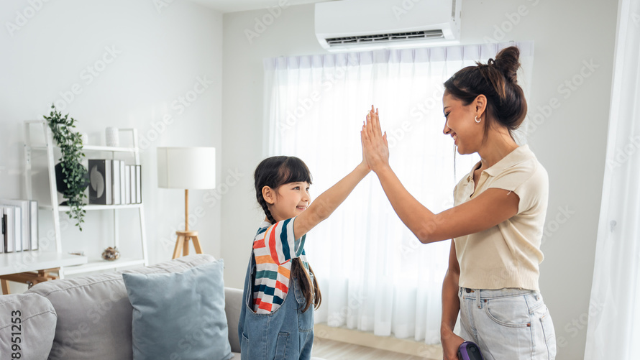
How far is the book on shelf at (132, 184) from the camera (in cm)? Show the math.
Edges: (133, 164), (134, 203)
Real size ≈ 26.9 cm
Size in the image = sqrt((134 - 133)^2 + (203 - 164)^2) = 39 px
Focal length ≈ 520 px
Distance from the camera = focal length * real size / size in the image = 520 * 26.9 / 39 = 358.7 cm
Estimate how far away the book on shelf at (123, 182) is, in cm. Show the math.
Edges: (123, 161), (124, 204)
Real size ≈ 29.0 cm
Size in the image = sqrt((124 - 123)^2 + (204 - 161)^2) = 43 px
Distance from the camera = focal length * real size / size in the image = 520 * 29.0 / 43 = 350.7 cm
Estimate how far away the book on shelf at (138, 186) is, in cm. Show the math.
Edges: (138, 164), (139, 203)
Real size ≈ 27.1 cm
Size in the image = sqrt((139 - 138)^2 + (203 - 164)^2) = 39 px
Distance from the camera = focal length * real size / size in the image = 520 * 27.1 / 39 = 361.3 cm
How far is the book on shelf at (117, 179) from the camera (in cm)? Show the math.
Edges: (116, 159), (117, 204)
Real size ≈ 29.7 cm
Size in the image = sqrt((117 - 116)^2 + (204 - 159)^2) = 45 px
Distance from the camera = focal length * real size / size in the image = 520 * 29.7 / 45 = 343.2 cm
